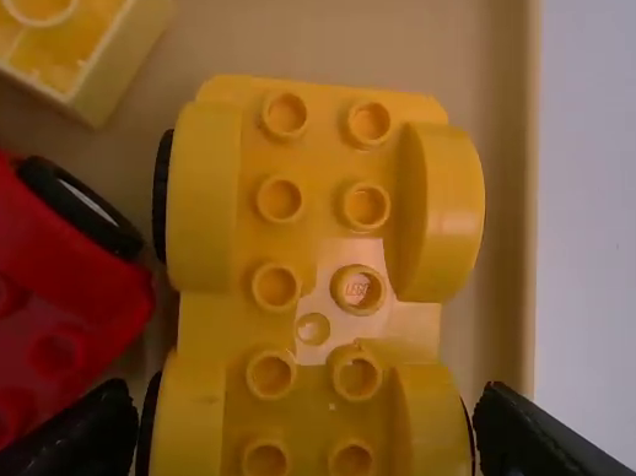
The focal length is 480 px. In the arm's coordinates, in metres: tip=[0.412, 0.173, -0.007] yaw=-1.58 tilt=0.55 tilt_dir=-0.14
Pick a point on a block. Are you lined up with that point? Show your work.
Block: at (101, 15)
Where the gripper would land: (303, 407)
Offset right in the image ≈ -0.038 m
Offset up in the image ≈ 0.074 m
Image right, in the arm's axes = (cos(yaw), sin(yaw)) = (cos(-1.58), sin(-1.58)) = (-0.009, -1.000)
Image up, in the arm's axes = (-sin(yaw), cos(yaw)) = (1.000, -0.009)
Move = offset right × image right + offset up × image up = -0.038 × (-0.009, -1.000) + 0.074 × (1.000, -0.009) = (0.074, 0.037) m
Target = tip + move = (0.412, 0.173) + (0.074, 0.037) = (0.486, 0.210) m
Length of the move = √(0.074² + 0.037²) = 0.083 m
Lined up (within 0.02 m)? 0.083 ≥ 0.02, so no
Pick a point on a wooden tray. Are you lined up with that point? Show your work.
Wooden tray: at (502, 82)
Where the gripper would land: (303, 407)
Offset right in the image ≈ 0.050 m
Offset up in the image ≈ 0.072 m
Image right, in the arm's axes = (cos(yaw), sin(yaw)) = (cos(-1.58), sin(-1.58)) = (-0.009, -1.000)
Image up, in the arm's axes = (-sin(yaw), cos(yaw)) = (1.000, -0.009)
Move = offset right × image right + offset up × image up = 0.050 × (-0.009, -1.000) + 0.072 × (1.000, -0.009) = (0.072, -0.051) m
Target = tip + move = (0.412, 0.173) + (0.072, -0.051) = (0.484, 0.122) m
Length of the move = √(0.072² + (-0.051)²) = 0.088 m
Lined up (within 0.02 m)? 0.088 ≥ 0.02, so no
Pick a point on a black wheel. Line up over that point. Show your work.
Black wheel: at (81, 206)
Where the gripper would land: (303, 407)
Offset right in the image ≈ -0.040 m
Offset up in the image ≈ 0.038 m
Image right, in the arm's axes = (cos(yaw), sin(yaw)) = (cos(-1.58), sin(-1.58)) = (-0.009, -1.000)
Image up, in the arm's axes = (-sin(yaw), cos(yaw)) = (1.000, -0.009)
Move = offset right × image right + offset up × image up = -0.040 × (-0.009, -1.000) + 0.038 × (1.000, -0.009) = (0.038, 0.040) m
Target = tip + move = (0.412, 0.173) + (0.038, 0.040) = (0.450, 0.213) m
Length of the move = √(0.038² + 0.040²) = 0.055 m
Already lined up (within 0.02 m)? 0.055 ≥ 0.02, so no
